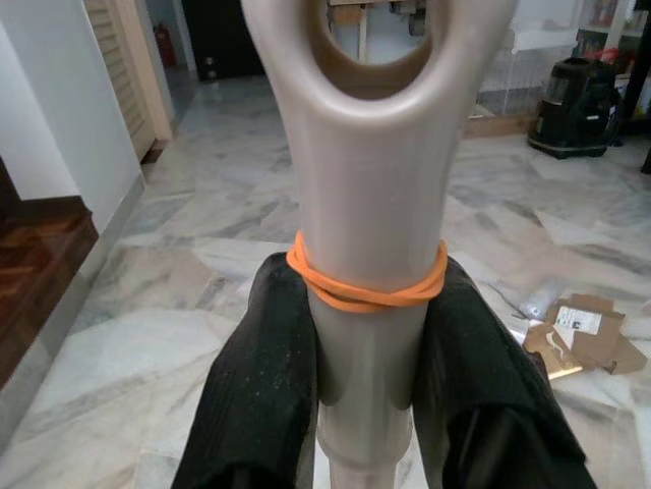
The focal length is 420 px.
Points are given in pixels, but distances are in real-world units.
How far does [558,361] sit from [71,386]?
118.0cm

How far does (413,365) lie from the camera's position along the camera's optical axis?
78mm

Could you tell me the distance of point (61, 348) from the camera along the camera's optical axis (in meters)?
1.127

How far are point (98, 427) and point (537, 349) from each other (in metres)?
1.033

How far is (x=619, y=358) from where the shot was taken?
973mm

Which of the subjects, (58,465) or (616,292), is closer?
(58,465)

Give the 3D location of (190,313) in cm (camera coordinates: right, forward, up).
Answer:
(-40.5, 121.1, -20.7)

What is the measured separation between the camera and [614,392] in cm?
92.4

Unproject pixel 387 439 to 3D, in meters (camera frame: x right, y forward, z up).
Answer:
(0.013, 0.092, -0.044)

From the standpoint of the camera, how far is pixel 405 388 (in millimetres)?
81

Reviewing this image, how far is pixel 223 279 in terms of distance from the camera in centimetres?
133.6

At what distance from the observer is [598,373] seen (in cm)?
96.2

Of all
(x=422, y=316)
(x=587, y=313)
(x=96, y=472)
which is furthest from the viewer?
(x=587, y=313)

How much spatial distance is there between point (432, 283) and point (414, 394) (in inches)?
1.20

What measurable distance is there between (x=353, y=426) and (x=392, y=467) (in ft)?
0.097

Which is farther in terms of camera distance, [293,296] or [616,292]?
[616,292]

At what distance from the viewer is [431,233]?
0.061m
